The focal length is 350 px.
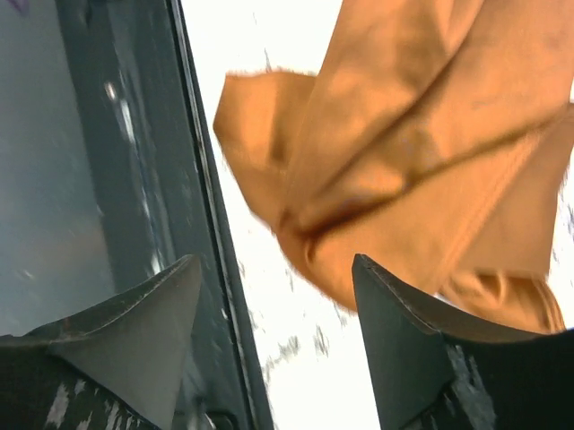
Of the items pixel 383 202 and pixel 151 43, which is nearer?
pixel 383 202

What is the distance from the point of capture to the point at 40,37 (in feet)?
1.182

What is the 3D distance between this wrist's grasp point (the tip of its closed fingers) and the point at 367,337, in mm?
48

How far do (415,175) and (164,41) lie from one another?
0.819 ft

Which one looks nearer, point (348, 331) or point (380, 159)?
point (380, 159)

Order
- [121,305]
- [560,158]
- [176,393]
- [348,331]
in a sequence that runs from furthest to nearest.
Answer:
[348,331] > [560,158] > [176,393] > [121,305]

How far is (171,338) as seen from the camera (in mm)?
112

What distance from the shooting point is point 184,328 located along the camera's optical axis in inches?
4.90

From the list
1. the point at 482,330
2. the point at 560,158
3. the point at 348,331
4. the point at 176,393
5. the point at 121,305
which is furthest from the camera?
the point at 348,331

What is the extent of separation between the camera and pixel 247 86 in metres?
0.282

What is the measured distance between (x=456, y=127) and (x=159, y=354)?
21.0cm

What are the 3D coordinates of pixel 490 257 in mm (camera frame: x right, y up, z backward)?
(129, -26, -225)

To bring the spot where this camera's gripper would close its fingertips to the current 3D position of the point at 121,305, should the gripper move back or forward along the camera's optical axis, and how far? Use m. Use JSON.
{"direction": "back", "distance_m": 0.057}

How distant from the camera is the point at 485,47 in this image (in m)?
0.220

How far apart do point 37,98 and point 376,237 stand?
0.382m

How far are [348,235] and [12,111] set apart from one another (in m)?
0.400

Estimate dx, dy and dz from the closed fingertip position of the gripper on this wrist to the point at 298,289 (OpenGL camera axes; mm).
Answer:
(13, -42, -148)

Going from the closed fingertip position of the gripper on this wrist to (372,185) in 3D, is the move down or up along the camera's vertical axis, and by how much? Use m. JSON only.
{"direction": "up", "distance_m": 0.040}

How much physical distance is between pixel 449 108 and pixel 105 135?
31.0 centimetres

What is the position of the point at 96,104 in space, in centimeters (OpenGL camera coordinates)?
(-19.1, 11.1, -34.5)

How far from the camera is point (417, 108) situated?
0.733ft

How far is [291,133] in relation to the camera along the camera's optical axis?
0.269m

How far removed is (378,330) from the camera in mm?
108

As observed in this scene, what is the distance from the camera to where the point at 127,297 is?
0.321 ft

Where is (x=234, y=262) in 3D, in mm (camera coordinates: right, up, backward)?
(-49, -41, -317)

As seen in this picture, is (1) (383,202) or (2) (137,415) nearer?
(2) (137,415)

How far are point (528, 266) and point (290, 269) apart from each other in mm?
171
